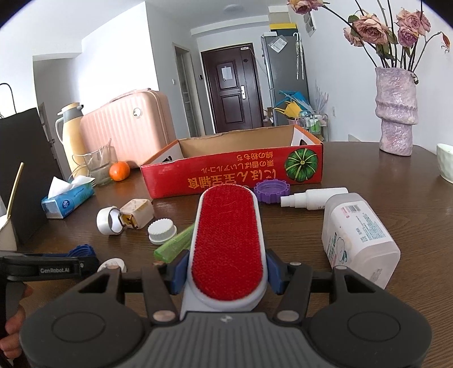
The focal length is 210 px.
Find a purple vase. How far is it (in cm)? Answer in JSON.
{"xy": [396, 110], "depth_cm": 36.4}
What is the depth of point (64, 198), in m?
0.403
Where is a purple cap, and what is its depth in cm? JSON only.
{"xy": [270, 191], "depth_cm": 30.1}
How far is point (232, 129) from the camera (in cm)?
468.0
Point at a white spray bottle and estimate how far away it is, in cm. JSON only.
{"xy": [314, 198], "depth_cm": 26.3}
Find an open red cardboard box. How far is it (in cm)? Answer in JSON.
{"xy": [232, 173], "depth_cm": 35.1}
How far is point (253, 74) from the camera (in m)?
3.944
